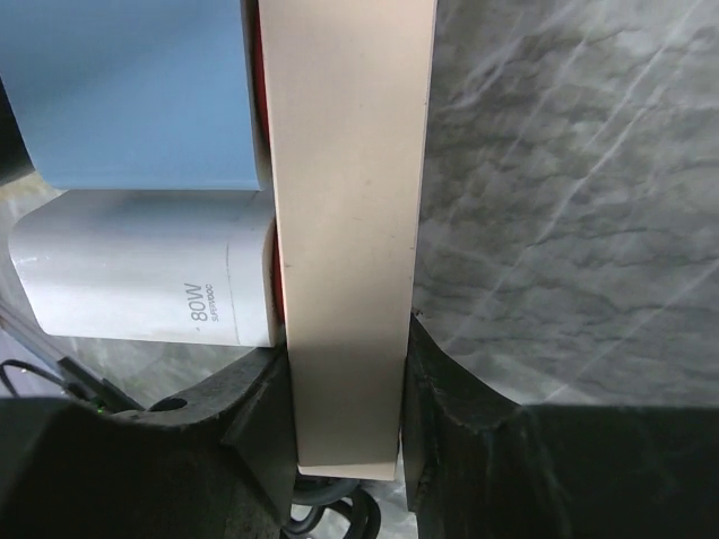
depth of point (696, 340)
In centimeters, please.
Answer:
Approximately 10.8 centimetres.
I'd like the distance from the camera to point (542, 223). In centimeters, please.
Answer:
It's 11.7 centimetres away.
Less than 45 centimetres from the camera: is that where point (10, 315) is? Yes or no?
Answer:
no
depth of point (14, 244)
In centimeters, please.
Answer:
That's 9.7 centimetres.
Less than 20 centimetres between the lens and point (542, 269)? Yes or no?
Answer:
yes
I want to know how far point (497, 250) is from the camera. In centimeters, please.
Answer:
Around 12.9 centimetres.
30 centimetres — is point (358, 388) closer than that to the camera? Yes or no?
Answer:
yes
